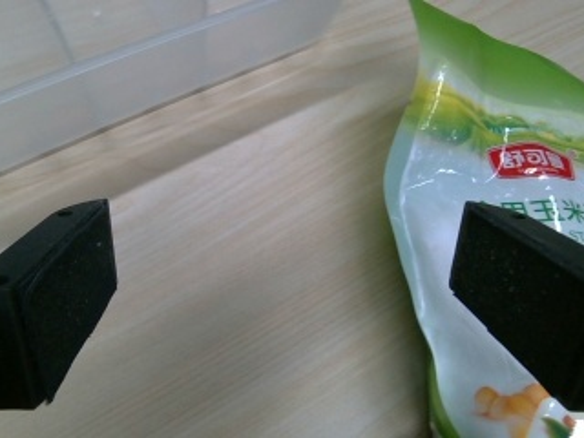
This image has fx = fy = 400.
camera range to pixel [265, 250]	172 mm
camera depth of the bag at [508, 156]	191 mm
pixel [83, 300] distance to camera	79 mm
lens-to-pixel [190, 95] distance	190 mm
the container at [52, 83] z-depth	122 mm
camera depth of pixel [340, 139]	201 mm
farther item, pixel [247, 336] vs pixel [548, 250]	Pixel [247, 336]
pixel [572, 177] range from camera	189 mm
